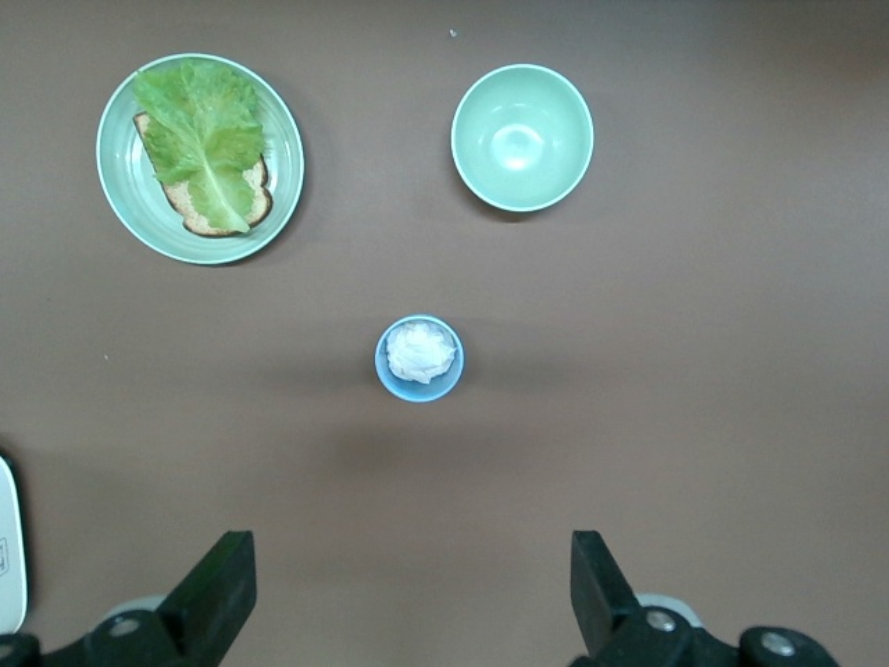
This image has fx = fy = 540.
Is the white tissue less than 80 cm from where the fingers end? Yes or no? yes
